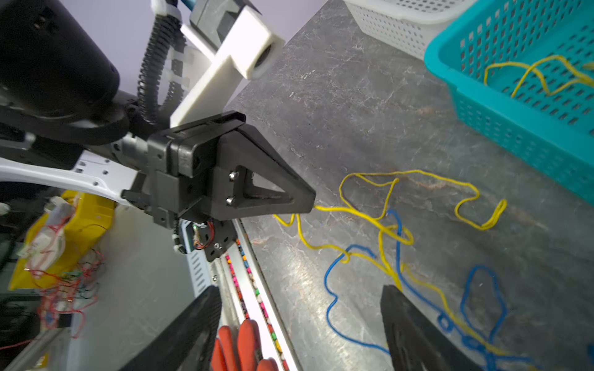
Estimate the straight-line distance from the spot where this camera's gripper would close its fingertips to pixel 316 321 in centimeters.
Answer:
21.4

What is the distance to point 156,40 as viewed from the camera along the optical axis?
120 mm

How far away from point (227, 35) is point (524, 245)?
315 mm

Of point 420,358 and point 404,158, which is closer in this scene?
point 420,358

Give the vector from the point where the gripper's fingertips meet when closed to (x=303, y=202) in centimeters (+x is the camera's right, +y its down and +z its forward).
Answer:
(0.3, -3.3, 6.7)

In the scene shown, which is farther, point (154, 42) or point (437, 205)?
point (437, 205)

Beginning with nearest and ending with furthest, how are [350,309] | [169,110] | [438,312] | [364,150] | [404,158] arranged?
[169,110] < [438,312] < [350,309] < [404,158] < [364,150]

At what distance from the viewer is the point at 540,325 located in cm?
18.5

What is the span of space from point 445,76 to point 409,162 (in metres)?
0.116

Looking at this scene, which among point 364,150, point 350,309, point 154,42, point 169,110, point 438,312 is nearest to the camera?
point 154,42

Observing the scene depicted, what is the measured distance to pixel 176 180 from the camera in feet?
0.422

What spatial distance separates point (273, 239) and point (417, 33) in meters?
0.355

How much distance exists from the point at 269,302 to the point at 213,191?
8.72 inches

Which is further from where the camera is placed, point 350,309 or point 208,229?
point 208,229

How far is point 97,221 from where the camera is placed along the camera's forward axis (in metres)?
0.576

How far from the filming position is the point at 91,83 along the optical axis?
0.427ft

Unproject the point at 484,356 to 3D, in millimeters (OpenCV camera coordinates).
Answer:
(170, 155, 193)

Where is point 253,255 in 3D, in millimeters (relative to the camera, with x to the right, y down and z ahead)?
(-80, 124, 356)

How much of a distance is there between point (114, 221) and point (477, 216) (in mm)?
829

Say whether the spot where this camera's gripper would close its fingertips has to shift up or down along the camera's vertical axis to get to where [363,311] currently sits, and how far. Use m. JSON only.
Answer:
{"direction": "down", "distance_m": 0.099}

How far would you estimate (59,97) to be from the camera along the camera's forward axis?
0.120 metres

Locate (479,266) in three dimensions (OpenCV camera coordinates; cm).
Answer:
(18.8, 8.6, 21.8)

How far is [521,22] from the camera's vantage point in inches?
9.38

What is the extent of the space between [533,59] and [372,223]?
28.2 centimetres

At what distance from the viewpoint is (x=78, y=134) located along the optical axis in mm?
138

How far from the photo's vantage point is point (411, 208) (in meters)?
0.267

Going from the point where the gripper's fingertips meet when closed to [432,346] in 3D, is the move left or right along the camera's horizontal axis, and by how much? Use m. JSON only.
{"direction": "right", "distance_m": 0.039}
